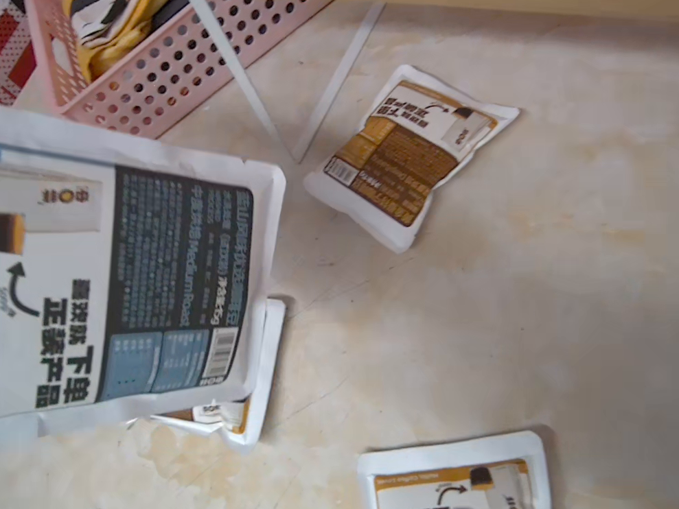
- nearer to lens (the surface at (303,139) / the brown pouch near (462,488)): brown pouch near (462,488)
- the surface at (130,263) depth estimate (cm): 14
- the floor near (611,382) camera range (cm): 26
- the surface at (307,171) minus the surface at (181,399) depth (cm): 21
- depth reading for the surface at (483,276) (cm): 30
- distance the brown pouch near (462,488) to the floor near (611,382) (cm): 9
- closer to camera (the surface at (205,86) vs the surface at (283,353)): surface at (283,353)
